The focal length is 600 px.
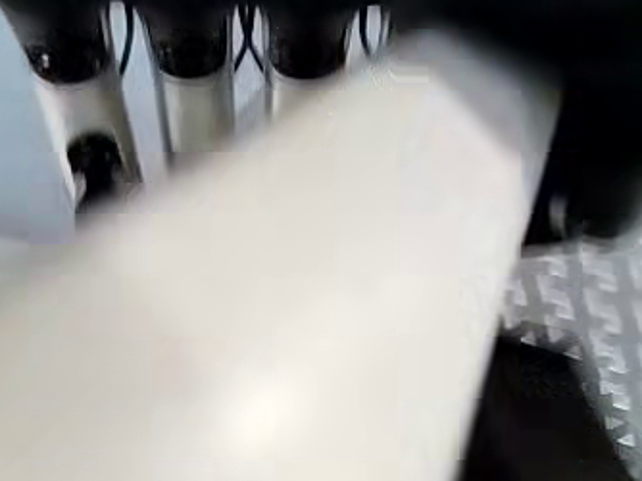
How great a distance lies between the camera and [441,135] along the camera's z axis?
0.253 ft

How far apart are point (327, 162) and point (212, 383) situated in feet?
0.09

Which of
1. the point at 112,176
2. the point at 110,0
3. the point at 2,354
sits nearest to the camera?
the point at 2,354

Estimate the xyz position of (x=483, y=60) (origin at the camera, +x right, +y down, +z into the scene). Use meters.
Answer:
(0.021, -0.023, 0.086)

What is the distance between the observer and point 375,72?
80 mm

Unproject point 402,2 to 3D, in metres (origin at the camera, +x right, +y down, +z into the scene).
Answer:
(0.010, -0.029, 0.082)

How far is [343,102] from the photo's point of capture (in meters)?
0.07

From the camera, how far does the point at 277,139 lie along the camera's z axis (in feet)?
0.21

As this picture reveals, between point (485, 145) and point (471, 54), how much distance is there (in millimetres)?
12

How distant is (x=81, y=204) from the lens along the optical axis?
0.14 meters

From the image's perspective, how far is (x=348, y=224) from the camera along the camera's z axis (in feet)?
0.20

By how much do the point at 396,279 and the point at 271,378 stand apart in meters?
0.02

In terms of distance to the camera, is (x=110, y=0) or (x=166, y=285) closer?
(x=166, y=285)

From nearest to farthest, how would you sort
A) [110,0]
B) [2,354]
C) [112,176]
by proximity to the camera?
[2,354] < [110,0] < [112,176]

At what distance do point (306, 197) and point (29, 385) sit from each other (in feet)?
0.10

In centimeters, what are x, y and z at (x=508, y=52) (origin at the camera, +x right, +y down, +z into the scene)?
(2.5, -2.4, 8.7)

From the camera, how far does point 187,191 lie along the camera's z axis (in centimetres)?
5.5

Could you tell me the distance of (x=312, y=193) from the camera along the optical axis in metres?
0.06

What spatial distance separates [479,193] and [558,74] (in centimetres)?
2.5

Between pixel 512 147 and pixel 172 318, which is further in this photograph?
pixel 512 147

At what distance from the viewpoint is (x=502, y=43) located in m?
0.09
